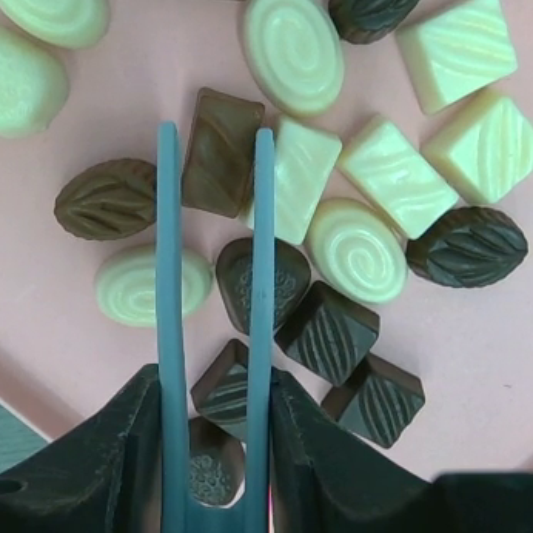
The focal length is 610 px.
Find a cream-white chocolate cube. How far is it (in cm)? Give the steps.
Pixel: (459, 51)
Edges: (442, 12), (477, 89)
Apparent span = √((477 − 442)² + (89 − 12)²) = 85 px
Real span ≈ 2.3 cm
Distance from the camera = focal length × real span / apparent span = 610 × 2.3 / 85 = 16.5 cm
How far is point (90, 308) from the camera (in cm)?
20.5
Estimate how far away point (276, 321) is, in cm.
19.2
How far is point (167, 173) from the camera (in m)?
0.155
